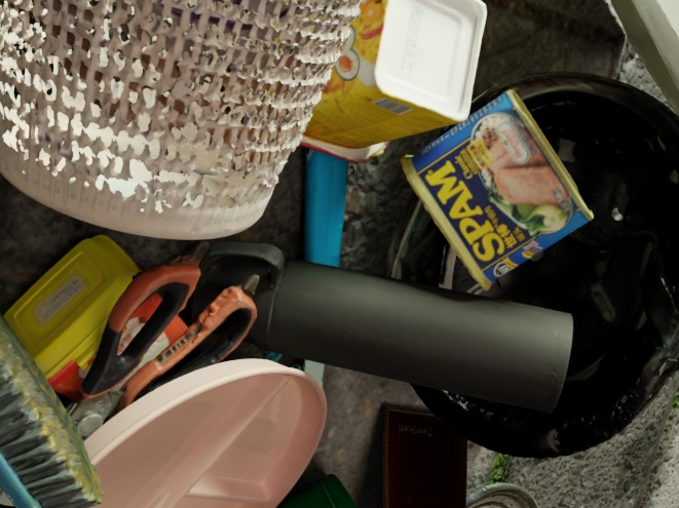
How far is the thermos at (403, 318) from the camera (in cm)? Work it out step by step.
Edge pixels: (200, 279), (569, 365)
Real size across the view ≈ 24.7 cm
Size in pixels = √((569 − 200)² + (365 − 279)²) = 379 px
Focal length ≈ 940 px
Distance = focal length × real size / size in pixels = 940 × 24.7 / 379 = 61.3 cm
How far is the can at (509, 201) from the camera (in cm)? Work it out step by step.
Edge pixels: (456, 124), (541, 253)
Real size across the view ≈ 9.9 cm
Size in pixels = √((541 − 456)² + (253 − 124)²) = 154 px
Distance = focal length × real size / size in pixels = 940 × 9.9 / 154 = 60.4 cm
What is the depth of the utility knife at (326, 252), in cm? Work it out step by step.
Edge pixels: (326, 154), (318, 383)
Real size across the view ≈ 16.8 cm
Size in pixels = √((326 − 318)² + (383 − 154)²) = 229 px
Distance = focal length × real size / size in pixels = 940 × 16.8 / 229 = 69.0 cm
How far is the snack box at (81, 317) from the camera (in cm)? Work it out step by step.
Edge pixels: (35, 362), (134, 262)
Real size across the view ≈ 8.7 cm
Size in pixels = √((134 − 35)² + (362 − 262)²) = 141 px
Distance = focal length × real size / size in pixels = 940 × 8.7 / 141 = 58.0 cm
